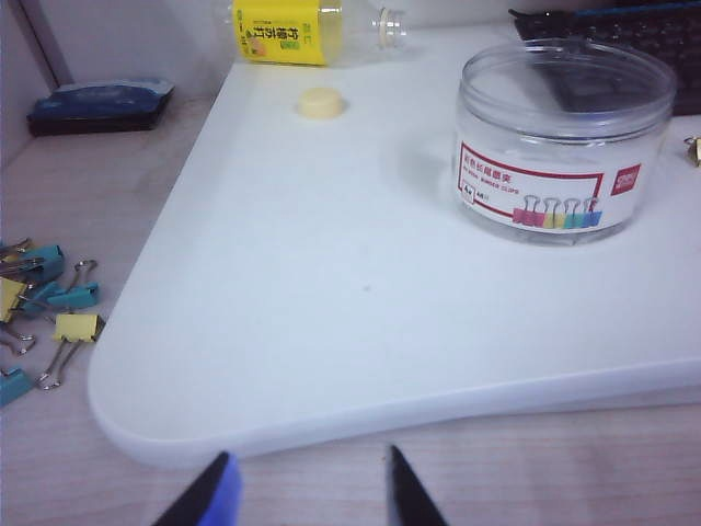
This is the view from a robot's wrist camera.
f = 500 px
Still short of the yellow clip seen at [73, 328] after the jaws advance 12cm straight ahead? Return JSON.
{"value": true}
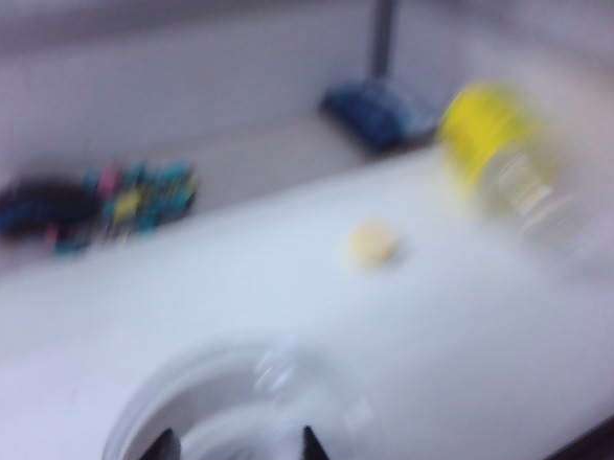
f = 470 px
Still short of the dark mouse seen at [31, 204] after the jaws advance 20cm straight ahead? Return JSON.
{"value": true}
